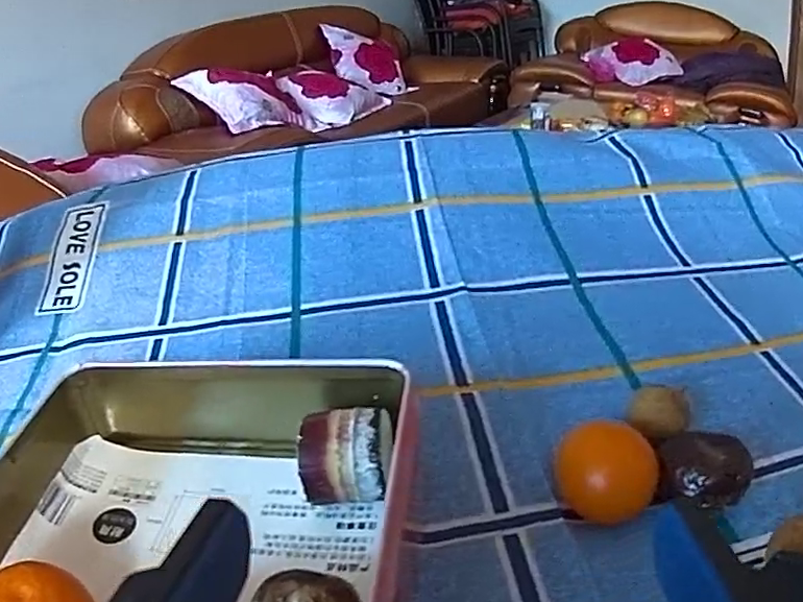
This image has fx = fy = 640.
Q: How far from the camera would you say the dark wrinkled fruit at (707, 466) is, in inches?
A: 8.2
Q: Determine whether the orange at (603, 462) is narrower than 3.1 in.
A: Yes
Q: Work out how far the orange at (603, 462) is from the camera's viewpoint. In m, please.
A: 0.205
